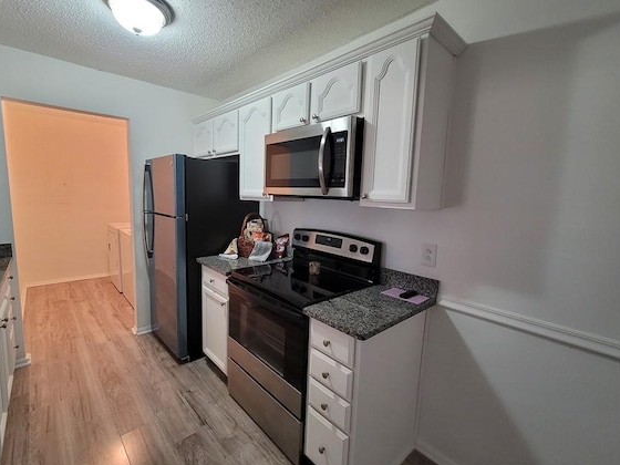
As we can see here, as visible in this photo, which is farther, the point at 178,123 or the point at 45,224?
the point at 45,224

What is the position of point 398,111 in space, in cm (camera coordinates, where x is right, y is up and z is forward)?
(39, 54, 135)

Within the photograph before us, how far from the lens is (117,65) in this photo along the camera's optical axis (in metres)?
2.27

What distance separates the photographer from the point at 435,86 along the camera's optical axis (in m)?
1.36

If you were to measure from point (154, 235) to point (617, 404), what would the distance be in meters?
2.95

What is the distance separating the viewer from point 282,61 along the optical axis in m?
2.25

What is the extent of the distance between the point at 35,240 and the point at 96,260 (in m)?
0.78

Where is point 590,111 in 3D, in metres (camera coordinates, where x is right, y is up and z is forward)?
(1.05, 0.45, 1.17)

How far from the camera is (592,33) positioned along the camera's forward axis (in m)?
1.16

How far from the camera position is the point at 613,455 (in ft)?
3.92

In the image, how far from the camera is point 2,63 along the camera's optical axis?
1.95 meters

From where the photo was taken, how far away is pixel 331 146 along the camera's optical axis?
1.50 meters

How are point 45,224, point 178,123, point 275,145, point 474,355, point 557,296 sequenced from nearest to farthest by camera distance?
1. point 557,296
2. point 474,355
3. point 275,145
4. point 178,123
5. point 45,224

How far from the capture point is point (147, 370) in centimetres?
228

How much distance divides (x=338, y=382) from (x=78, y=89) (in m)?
2.81

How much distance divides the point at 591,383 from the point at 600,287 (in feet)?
1.25

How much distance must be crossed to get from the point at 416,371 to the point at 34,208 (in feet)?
16.4

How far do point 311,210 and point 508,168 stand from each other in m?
1.25

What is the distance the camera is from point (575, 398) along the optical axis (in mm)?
1254

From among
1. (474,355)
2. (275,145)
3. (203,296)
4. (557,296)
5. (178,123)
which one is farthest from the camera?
(178,123)

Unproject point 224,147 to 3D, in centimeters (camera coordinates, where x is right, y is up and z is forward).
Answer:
(-72, 71, 246)
